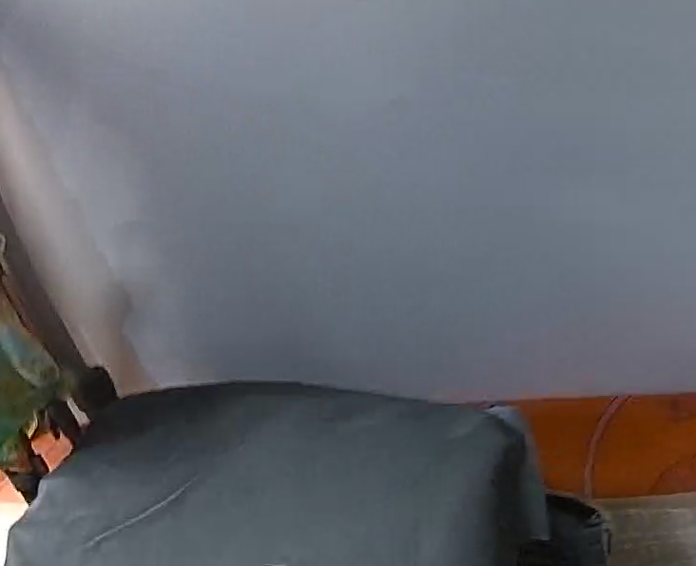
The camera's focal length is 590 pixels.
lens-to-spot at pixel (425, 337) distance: 33.5 cm
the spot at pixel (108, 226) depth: 32.6 cm
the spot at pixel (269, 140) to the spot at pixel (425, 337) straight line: 14.2 cm
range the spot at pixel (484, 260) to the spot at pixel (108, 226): 21.3 cm
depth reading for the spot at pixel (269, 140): 28.7 cm
